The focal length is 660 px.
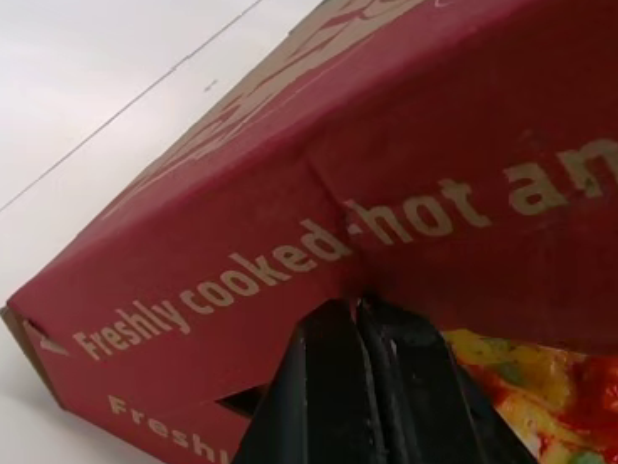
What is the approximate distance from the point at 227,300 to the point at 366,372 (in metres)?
0.046

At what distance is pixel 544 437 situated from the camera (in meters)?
0.177

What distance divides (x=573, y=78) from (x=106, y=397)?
0.142m

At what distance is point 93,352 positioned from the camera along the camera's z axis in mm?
156

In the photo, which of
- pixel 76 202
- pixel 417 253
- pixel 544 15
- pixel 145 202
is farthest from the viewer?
pixel 76 202

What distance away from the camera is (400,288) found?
93mm

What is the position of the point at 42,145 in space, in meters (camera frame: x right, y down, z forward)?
(-0.117, -0.038, 0.287)

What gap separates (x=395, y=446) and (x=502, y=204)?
1.19 inches

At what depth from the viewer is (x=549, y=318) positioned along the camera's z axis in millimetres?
84

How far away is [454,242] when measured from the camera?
83 millimetres

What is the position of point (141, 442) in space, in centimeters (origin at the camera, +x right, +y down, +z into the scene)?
(-4.6, 5.8, 17.9)

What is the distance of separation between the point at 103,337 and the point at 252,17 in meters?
0.288

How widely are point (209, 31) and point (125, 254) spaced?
282mm

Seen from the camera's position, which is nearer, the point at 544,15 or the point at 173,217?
the point at 544,15

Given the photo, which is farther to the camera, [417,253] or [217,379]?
[217,379]

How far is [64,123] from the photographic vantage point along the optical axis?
30.0cm

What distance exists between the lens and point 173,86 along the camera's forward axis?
1.085 ft

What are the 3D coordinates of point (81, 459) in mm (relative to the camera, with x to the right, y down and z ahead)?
(-64, 64, 181)

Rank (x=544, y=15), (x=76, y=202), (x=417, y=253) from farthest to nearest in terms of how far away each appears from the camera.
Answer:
(x=76, y=202)
(x=417, y=253)
(x=544, y=15)

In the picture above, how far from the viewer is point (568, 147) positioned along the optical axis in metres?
0.068

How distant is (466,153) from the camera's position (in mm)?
75

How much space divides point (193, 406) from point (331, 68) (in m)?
0.084

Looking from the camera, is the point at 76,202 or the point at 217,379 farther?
the point at 76,202
